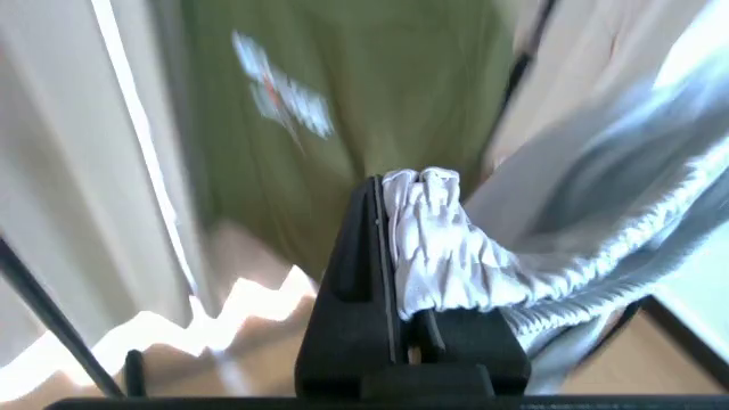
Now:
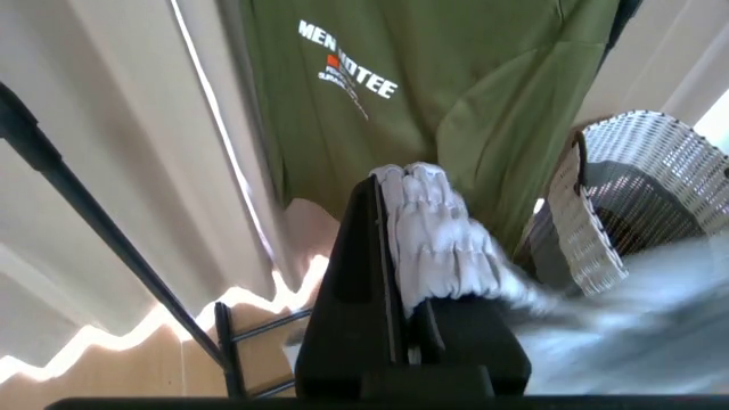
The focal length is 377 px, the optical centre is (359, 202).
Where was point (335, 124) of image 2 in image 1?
[269, 153]
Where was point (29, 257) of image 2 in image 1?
out of view
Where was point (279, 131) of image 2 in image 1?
[210, 155]
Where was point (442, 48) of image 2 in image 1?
[374, 92]
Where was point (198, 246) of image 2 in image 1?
[106, 273]
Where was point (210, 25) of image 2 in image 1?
[145, 45]
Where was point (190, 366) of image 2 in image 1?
out of view
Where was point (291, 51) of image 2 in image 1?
[229, 79]
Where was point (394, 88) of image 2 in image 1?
[329, 123]
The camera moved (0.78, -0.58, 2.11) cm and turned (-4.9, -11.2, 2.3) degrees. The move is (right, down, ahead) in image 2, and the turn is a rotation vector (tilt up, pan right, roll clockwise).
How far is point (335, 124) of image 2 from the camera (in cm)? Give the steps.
Same point in image 1: (269, 153)
Lens distortion: small
Corrected for the turn = (269, 153) rotated by (4.9, 11.2, -2.3) degrees = (341, 124)
Disparity in x = 341 − 335 = 6 px, too small to triangulate
Depth by eye ≈ 53.0 cm
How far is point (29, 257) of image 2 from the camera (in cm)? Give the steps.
Same point in image 1: out of view, so can't triangulate
Depth by eye ≈ 68.6 cm
